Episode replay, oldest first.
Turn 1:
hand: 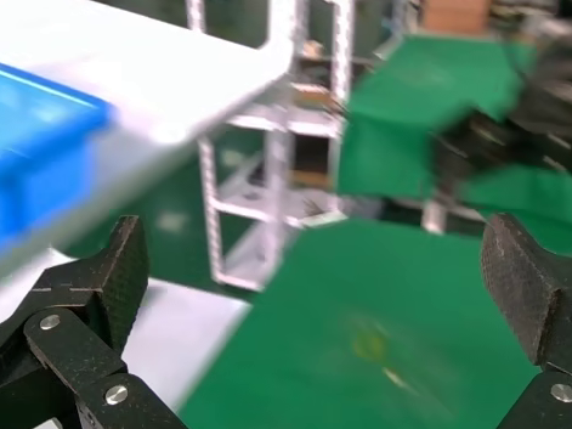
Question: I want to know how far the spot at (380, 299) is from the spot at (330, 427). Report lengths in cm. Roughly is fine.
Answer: 22 cm

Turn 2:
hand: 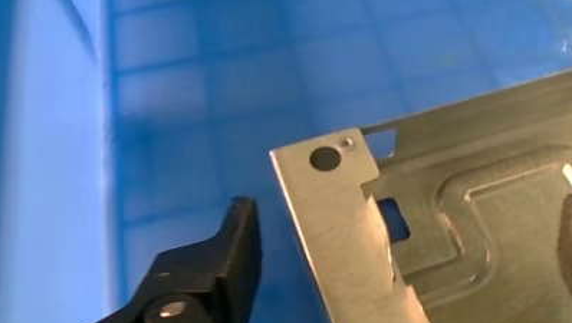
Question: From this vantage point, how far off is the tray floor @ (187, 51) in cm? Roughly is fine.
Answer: 26 cm

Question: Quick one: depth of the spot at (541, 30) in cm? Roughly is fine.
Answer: 24 cm

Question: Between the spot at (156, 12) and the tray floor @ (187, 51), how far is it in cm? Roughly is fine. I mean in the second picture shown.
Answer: 3 cm

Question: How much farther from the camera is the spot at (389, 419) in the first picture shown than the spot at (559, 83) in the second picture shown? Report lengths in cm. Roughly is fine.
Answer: 35 cm

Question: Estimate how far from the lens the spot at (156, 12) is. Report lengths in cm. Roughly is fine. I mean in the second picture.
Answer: 27 cm

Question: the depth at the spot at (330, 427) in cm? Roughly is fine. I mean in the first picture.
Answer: 53 cm

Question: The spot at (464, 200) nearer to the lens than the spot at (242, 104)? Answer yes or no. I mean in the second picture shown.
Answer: yes

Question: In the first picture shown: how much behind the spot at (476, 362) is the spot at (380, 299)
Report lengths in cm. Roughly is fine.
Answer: 10 cm

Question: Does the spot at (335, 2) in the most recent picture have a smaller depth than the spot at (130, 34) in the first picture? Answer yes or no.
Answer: yes

